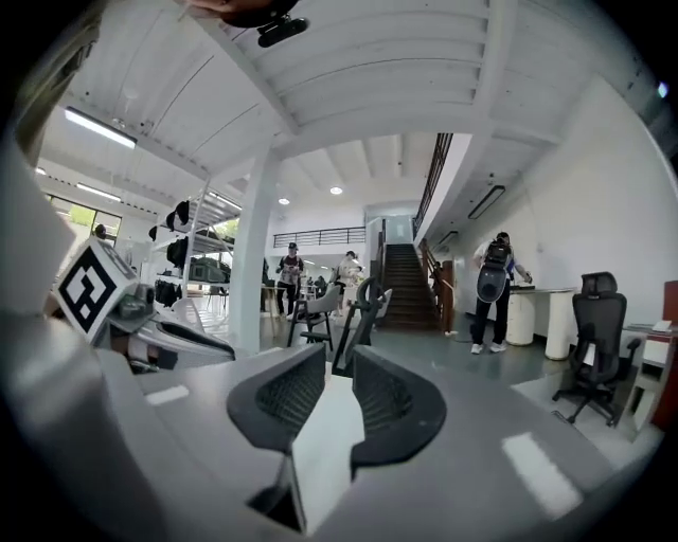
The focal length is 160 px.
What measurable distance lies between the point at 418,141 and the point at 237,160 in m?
5.300

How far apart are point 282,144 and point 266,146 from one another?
0.827 feet

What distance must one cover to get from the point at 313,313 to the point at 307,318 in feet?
0.278

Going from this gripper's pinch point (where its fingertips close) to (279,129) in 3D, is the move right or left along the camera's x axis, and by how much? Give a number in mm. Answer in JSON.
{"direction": "left", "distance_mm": 773}

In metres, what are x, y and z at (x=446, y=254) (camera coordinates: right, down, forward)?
(3.431, -0.425, 4.807)

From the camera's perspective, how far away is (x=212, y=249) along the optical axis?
1.575 metres

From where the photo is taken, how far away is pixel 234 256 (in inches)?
54.22

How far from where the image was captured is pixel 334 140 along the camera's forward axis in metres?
1.429

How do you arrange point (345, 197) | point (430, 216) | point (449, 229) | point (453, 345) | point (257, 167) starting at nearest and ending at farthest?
point (257, 167), point (453, 345), point (430, 216), point (449, 229), point (345, 197)

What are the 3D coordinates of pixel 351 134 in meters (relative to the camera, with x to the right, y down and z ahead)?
(0.071, -1.358, 1.355)

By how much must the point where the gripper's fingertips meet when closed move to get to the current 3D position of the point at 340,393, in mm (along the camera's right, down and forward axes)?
(-3, 298, 268)

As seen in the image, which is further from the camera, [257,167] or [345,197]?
[345,197]

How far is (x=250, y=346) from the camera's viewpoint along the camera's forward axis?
1.333 meters

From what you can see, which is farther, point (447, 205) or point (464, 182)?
point (447, 205)

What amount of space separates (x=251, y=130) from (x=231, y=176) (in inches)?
31.05

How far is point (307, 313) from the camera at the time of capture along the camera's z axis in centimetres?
139.1

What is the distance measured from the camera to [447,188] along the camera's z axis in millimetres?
2120

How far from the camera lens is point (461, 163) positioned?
151.5 centimetres

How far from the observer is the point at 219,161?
1.828 m

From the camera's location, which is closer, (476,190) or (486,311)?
(486,311)

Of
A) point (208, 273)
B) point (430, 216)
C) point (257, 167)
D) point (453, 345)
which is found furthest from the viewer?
point (430, 216)

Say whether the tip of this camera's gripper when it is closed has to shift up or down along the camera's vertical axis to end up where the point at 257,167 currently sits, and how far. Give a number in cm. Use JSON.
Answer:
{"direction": "up", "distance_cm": 117.6}

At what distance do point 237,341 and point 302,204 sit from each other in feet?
22.917

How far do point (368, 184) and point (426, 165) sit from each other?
2538 mm

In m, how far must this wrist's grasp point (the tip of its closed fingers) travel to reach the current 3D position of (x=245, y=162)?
2.482

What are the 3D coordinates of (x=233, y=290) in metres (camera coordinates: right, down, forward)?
(-1.049, 0.222, 1.325)

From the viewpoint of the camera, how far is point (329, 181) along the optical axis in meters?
6.490
